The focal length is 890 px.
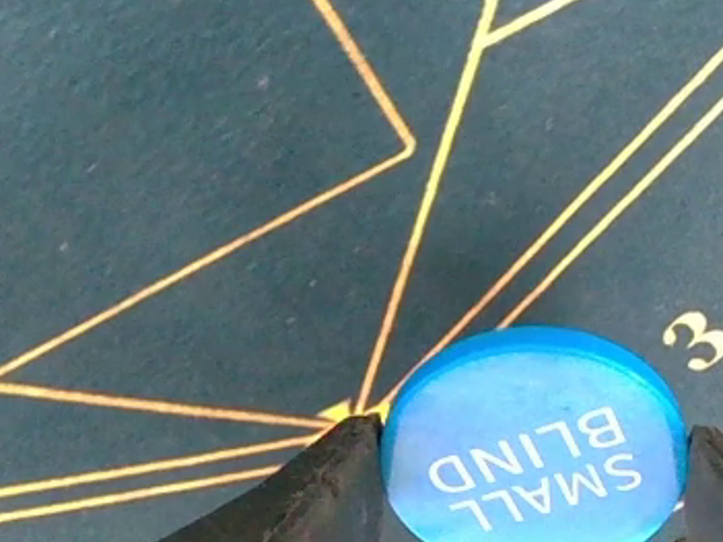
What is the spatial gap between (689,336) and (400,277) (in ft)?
0.207

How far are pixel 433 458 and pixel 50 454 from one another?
0.281ft

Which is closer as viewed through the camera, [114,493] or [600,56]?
[600,56]

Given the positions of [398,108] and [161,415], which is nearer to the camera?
[398,108]

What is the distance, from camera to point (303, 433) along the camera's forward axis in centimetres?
18.9

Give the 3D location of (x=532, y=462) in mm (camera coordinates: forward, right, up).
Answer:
(139, 27, -31)

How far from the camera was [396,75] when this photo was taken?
0.145 metres

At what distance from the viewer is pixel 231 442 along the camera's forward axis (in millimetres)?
189

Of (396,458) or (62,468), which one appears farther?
(62,468)

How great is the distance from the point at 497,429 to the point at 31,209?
83 millimetres

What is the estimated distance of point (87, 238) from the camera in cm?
16.0

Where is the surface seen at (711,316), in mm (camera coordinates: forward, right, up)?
(176, 73, -9)

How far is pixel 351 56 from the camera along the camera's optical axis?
144 millimetres

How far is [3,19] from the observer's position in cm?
14.0

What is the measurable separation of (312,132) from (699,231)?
74mm

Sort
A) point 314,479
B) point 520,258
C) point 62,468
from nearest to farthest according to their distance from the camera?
1. point 314,479
2. point 520,258
3. point 62,468

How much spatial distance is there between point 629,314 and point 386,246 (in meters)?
0.052

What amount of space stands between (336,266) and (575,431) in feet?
0.179

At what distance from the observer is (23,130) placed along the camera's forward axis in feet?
0.491

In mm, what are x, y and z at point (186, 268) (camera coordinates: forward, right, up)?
(165, -29, 0)

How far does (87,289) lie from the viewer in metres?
0.166

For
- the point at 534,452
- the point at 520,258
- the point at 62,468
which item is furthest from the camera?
the point at 62,468

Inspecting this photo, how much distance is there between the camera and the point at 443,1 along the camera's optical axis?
0.139 metres
